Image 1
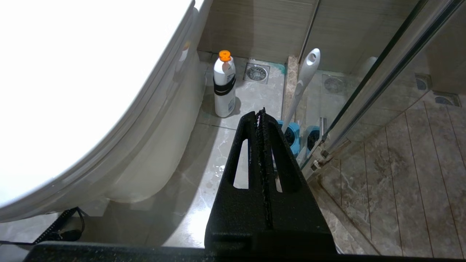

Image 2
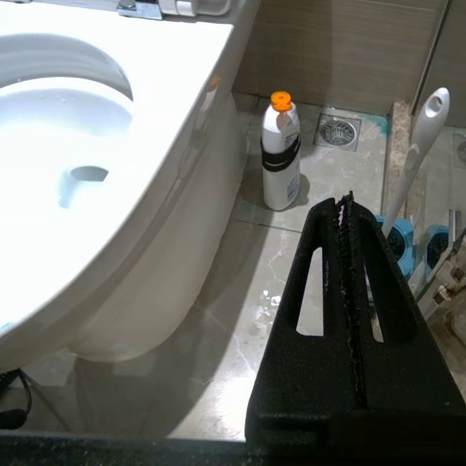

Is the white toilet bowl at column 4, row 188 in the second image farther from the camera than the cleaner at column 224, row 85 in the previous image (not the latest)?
Nope

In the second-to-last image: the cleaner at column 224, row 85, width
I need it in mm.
Approximately 68 millimeters

